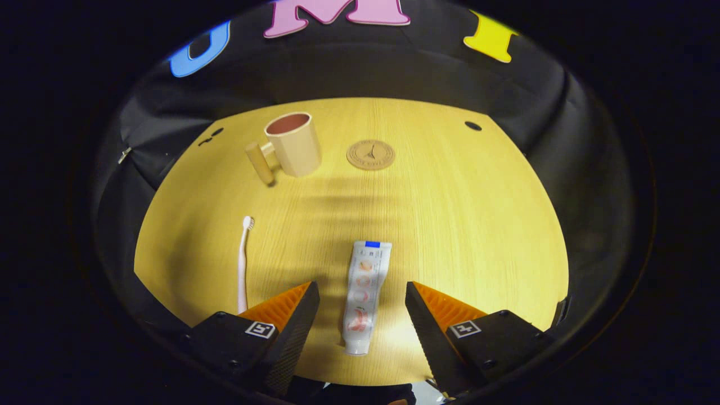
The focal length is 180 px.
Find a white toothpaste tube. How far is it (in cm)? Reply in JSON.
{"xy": [363, 295], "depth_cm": 18.3}
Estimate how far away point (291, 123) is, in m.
0.273
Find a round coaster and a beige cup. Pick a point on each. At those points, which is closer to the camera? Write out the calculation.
Round coaster: pixel (370, 154), depth ≈ 34.0 cm
Beige cup: pixel (292, 143), depth ≈ 25.3 cm
Comparison: 25.3 < 34.0
Answer: beige cup
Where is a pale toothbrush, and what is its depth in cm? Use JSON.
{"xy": [242, 261], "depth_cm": 22.2}
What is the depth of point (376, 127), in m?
0.397
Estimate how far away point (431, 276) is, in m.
0.214
